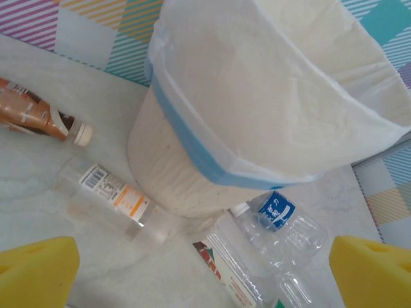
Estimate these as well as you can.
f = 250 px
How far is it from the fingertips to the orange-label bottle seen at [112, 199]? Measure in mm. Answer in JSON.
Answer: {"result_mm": 232}
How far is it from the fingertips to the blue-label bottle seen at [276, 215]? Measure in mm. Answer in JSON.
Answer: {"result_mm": 377}
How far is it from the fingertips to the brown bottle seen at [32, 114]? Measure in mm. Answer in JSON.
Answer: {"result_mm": 313}
